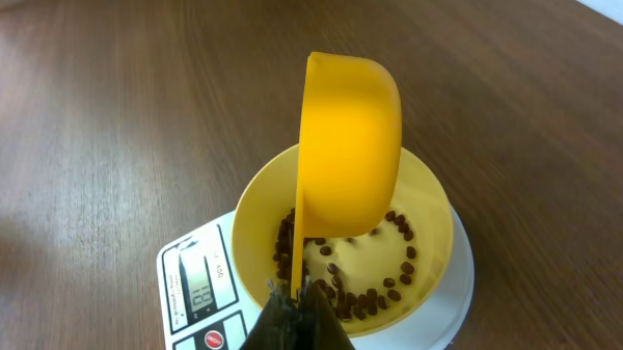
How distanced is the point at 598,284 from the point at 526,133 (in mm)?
127

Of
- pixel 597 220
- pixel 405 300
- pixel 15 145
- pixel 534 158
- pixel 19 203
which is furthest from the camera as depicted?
pixel 15 145

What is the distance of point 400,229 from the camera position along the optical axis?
0.707 feet

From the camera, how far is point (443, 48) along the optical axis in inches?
14.44

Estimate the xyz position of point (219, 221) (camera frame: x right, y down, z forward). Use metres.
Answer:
(-0.075, 0.038, 0.274)

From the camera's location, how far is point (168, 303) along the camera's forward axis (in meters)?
0.248

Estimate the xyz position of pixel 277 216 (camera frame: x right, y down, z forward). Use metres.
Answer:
(-0.022, 0.028, 0.224)

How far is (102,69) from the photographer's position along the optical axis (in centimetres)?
47.8

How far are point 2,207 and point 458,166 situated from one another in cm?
47.4

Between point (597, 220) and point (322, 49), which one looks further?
point (322, 49)

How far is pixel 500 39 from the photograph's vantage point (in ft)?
1.171

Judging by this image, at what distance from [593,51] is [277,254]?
354 millimetres

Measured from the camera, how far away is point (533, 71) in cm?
32.6

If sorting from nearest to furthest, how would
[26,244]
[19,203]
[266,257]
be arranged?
[266,257]
[26,244]
[19,203]

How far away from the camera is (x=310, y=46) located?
0.411m

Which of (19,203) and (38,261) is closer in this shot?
(38,261)

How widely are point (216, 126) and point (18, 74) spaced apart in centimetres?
40.9

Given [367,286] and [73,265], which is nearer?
[367,286]

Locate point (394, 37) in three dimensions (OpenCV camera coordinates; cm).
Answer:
(9.5, -15.8, 39.1)

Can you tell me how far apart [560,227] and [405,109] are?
15.9 cm

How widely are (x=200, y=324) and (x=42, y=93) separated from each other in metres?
0.453

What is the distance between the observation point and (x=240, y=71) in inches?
16.23

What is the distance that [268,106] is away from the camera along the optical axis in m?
0.368
